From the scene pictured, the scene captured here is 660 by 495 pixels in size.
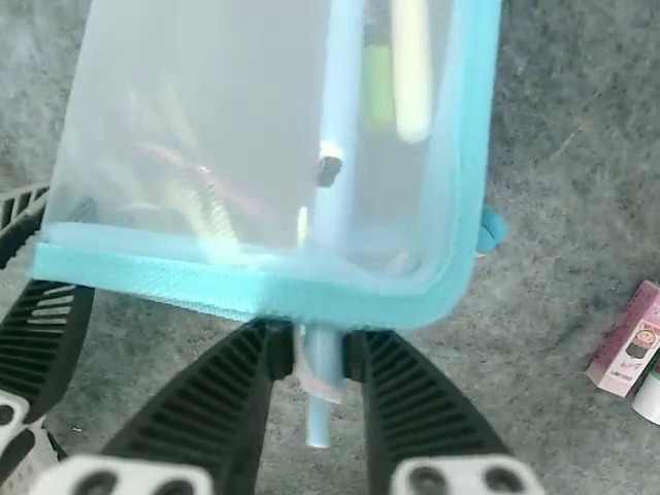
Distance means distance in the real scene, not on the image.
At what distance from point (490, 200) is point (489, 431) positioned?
6.39 inches

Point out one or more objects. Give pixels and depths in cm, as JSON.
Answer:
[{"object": "yellow-green pen", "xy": [397, 73], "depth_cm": 18.3}]

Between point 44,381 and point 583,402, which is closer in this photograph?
point 44,381

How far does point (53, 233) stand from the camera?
0.160 metres

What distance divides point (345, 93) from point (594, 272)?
0.516ft

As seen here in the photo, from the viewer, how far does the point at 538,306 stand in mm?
246

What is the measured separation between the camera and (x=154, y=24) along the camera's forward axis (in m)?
0.195

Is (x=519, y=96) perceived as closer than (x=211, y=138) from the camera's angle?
No

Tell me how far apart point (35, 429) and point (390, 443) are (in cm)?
11.9

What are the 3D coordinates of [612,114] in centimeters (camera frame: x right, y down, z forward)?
(12.8, -6.3, 22.0)

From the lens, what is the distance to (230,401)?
0.095 metres

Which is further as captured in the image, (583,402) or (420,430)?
(583,402)

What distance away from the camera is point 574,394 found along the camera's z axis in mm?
259

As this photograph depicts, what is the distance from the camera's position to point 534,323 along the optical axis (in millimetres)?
248

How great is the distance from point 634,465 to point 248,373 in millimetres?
275

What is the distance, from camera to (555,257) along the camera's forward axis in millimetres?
238

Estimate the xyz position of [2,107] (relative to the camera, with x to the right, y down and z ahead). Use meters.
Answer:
(-0.163, -0.068, 0.224)

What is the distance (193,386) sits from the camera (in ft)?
0.315
